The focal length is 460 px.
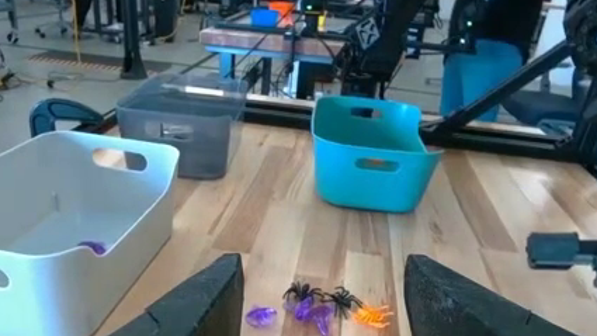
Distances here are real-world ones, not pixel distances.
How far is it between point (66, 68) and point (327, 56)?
3.648 m

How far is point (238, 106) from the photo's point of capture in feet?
2.150

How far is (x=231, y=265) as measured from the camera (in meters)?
0.095

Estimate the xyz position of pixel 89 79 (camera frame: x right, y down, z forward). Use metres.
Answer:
(-1.913, -0.803, 4.149)

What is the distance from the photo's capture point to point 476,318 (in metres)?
0.073

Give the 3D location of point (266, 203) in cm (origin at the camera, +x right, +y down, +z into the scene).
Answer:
(-3.7, 4.0, 51.1)

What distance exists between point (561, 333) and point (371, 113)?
60.2 cm

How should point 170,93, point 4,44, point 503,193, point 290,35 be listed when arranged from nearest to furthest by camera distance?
1. point 503,193
2. point 170,93
3. point 290,35
4. point 4,44

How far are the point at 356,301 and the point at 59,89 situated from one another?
4.058m

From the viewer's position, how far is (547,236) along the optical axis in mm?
328

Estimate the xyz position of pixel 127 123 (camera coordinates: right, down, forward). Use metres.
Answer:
(-0.196, -0.051, 0.518)

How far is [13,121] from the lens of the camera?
3.136 metres

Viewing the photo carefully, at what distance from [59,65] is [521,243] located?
191.69 inches

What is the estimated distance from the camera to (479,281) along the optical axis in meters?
0.410

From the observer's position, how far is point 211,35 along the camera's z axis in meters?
1.730

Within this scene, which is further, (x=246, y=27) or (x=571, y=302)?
(x=246, y=27)

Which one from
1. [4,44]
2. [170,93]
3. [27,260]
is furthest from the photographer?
[4,44]

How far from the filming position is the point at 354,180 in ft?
1.617

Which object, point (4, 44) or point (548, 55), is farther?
point (4, 44)

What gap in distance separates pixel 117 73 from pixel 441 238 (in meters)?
4.470

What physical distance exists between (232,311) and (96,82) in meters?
4.442

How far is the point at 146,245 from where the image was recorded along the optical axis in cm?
36.8

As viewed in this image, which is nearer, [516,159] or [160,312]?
[160,312]
